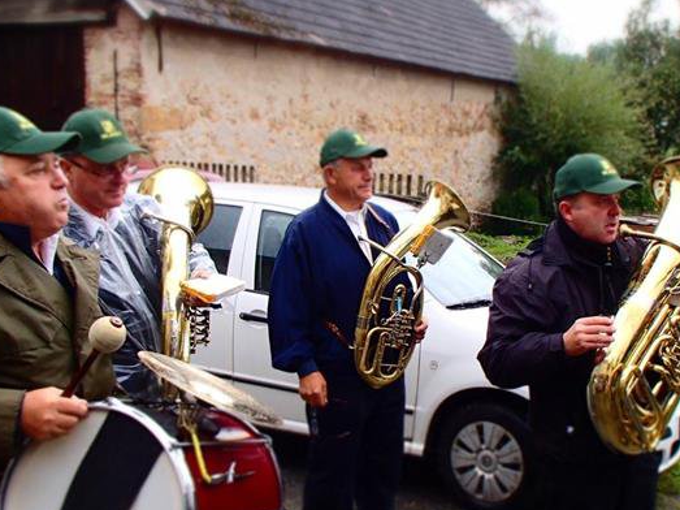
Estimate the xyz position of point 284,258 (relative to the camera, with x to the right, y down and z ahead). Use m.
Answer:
(-0.24, 0.02, 3.98)

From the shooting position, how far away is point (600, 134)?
19.0 meters

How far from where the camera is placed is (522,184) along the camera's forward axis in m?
20.4

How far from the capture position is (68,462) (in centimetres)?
245

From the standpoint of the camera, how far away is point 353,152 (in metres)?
4.00

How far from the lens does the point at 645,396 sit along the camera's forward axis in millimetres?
2983

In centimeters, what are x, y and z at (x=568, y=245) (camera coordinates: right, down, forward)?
(83, -4, 323)

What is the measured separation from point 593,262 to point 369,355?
1.10m

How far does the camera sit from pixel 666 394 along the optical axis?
3131 millimetres

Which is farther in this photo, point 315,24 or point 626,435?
point 315,24

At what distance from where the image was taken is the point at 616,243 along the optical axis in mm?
3309

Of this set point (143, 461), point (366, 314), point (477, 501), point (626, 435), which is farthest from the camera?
point (477, 501)

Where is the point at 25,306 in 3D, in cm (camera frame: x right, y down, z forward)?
(-85, 14, 252)

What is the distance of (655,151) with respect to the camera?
22.9 metres

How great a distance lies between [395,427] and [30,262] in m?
2.04

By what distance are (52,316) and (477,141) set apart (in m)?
17.7

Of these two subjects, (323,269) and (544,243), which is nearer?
(544,243)

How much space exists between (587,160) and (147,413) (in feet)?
5.62

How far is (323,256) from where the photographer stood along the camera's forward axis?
157 inches

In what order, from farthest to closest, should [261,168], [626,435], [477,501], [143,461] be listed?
1. [261,168]
2. [477,501]
3. [626,435]
4. [143,461]

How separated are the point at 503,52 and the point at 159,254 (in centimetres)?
1916

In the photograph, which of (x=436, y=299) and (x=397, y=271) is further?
(x=436, y=299)

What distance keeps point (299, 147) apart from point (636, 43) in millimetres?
15463
